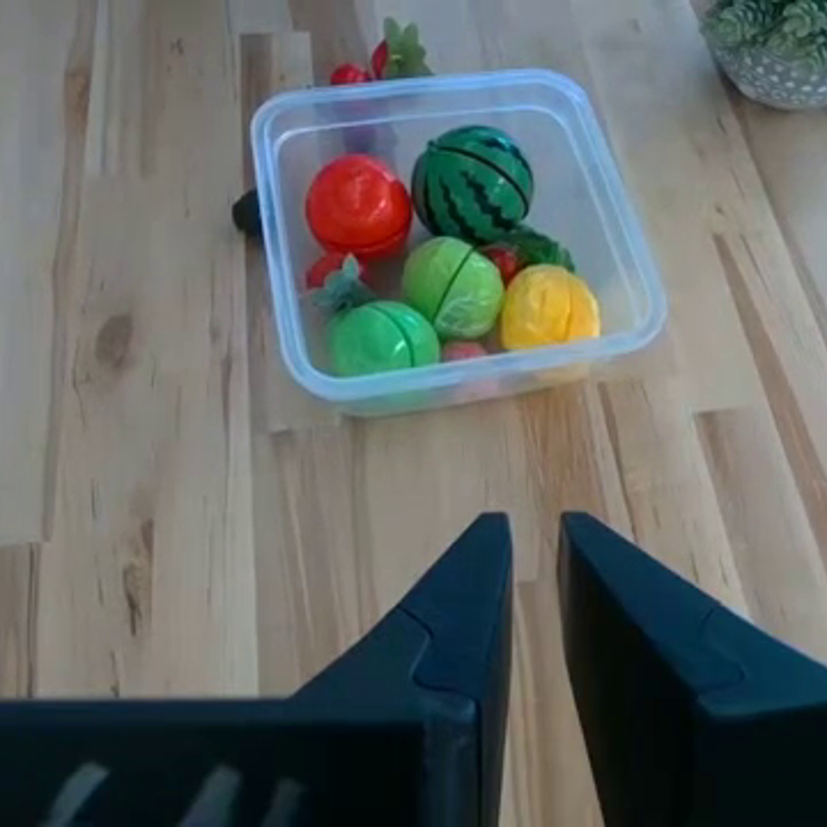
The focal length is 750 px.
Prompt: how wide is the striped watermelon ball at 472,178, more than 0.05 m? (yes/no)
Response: yes

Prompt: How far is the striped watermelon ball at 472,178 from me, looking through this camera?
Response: around 380 mm

